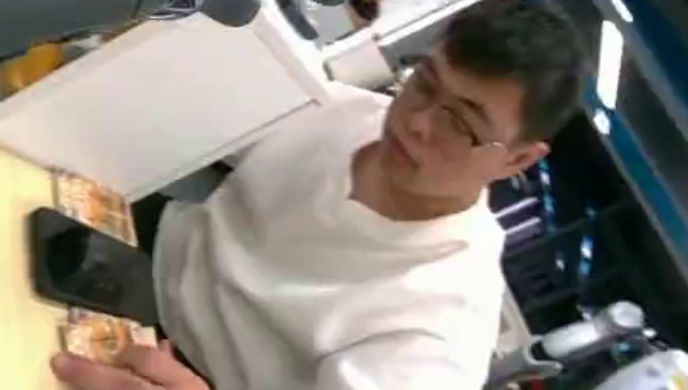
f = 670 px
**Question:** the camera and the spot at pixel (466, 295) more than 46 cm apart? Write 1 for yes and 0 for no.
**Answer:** 1

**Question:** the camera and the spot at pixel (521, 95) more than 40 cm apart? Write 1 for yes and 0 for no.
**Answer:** 1

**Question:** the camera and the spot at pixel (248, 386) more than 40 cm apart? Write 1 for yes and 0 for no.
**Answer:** 1

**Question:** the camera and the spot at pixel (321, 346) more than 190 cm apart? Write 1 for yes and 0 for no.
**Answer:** 0

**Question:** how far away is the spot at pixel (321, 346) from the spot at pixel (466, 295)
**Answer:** 17.3 cm

